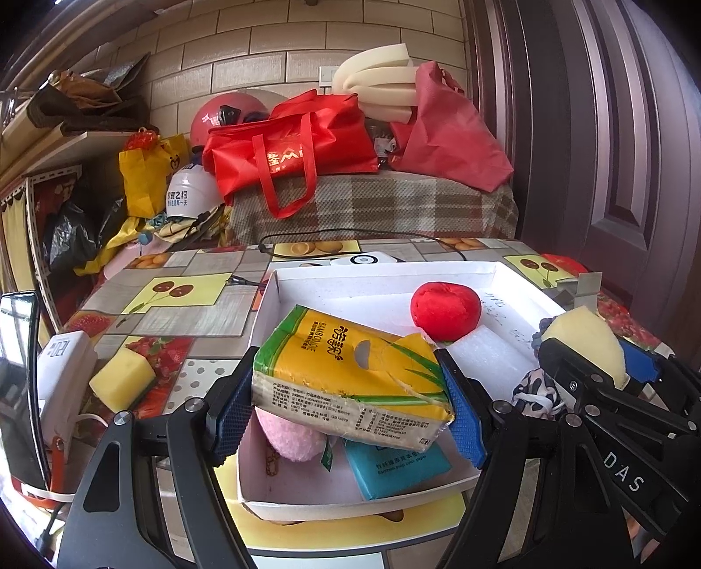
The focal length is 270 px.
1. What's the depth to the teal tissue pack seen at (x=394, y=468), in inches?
4.4 in
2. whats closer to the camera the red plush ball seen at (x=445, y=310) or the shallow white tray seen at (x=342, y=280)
The red plush ball
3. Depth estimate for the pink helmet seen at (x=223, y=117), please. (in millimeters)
544 mm
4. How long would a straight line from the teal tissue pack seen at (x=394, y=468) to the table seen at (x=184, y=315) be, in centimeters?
28.8 cm
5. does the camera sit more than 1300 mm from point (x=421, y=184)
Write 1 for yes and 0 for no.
0
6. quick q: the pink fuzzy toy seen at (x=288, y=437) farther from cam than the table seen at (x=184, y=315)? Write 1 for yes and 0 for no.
0
